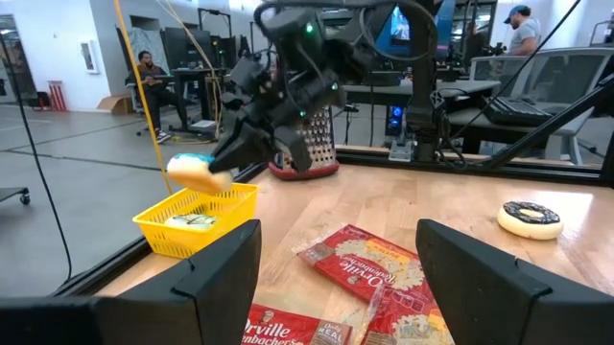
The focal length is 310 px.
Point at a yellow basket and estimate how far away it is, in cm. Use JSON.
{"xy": [176, 241], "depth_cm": 38.5}
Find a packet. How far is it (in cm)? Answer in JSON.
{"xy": [275, 327], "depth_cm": 28.4}
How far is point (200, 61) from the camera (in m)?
3.961
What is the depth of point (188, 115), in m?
4.611
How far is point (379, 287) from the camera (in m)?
0.331
